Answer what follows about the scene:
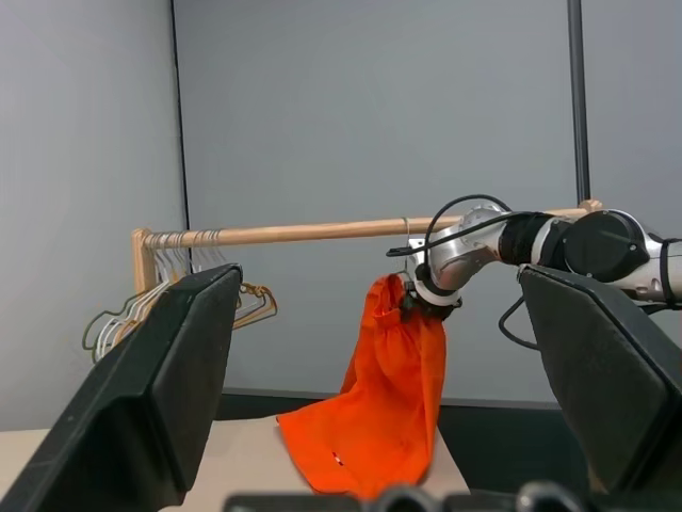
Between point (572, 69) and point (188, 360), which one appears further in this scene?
point (572, 69)

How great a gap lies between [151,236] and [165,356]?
0.739m

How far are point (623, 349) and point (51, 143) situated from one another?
1.072 m

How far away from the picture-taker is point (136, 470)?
0.213 feet

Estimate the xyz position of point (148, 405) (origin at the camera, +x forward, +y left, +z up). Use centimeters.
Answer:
(6.1, 2.8, -2.2)

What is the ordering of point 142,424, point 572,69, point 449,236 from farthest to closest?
1. point 572,69
2. point 449,236
3. point 142,424

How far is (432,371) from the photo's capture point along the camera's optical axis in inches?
21.58

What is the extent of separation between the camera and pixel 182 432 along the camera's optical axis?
7.0cm

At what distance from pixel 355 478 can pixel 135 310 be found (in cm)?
43.7

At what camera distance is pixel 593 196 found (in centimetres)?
118.0

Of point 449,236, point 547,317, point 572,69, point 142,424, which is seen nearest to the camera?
point 142,424

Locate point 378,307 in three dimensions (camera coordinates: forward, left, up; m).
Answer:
(0.620, -0.058, -0.072)

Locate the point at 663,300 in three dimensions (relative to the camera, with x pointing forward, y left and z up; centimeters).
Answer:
(33.2, -26.0, -3.3)

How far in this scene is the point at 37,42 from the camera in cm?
85.5

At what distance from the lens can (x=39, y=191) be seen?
843mm

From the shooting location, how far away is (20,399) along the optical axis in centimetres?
77.6

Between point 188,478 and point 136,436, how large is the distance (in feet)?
0.053

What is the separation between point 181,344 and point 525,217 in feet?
1.406

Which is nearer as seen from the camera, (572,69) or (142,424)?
(142,424)

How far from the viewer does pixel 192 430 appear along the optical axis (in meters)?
0.074

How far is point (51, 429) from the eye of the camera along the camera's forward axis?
58 millimetres

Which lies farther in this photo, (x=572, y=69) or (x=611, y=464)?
(x=572, y=69)

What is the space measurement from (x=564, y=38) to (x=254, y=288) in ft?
3.569
